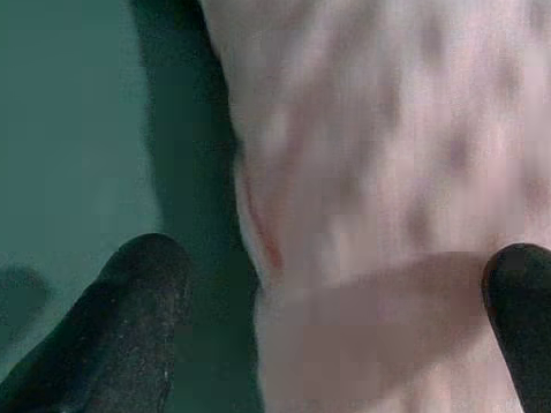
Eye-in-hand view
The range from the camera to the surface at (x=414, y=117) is 10.8 cm.
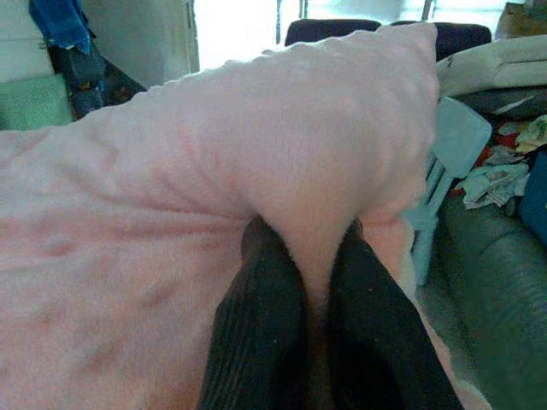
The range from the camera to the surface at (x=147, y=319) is 8.9 cm.
